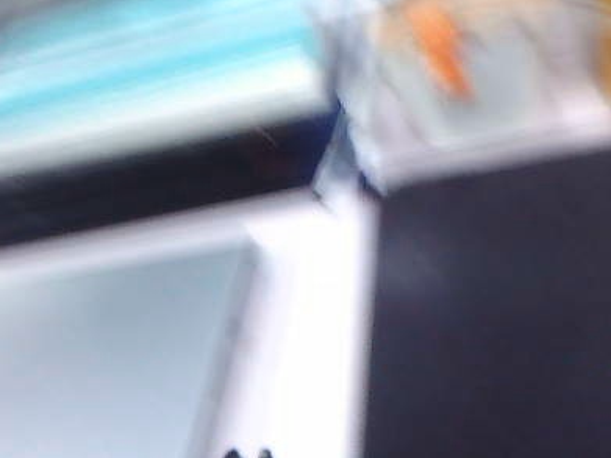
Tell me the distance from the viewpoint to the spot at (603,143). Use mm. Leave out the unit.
381
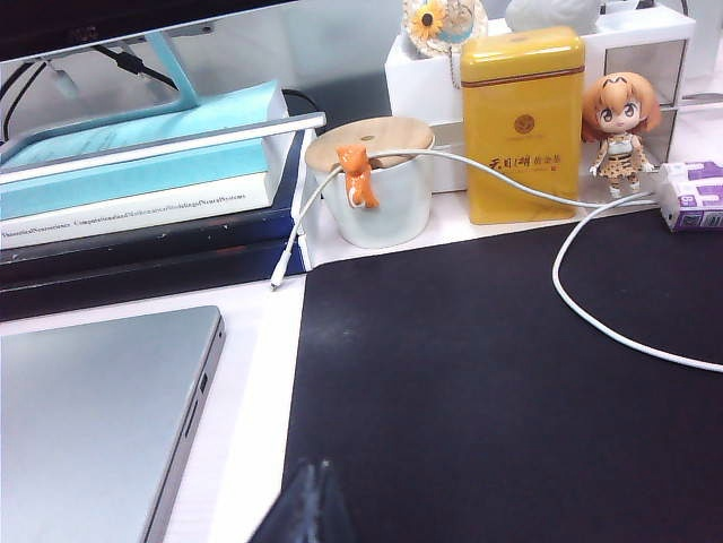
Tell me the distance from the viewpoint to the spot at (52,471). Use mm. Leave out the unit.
264
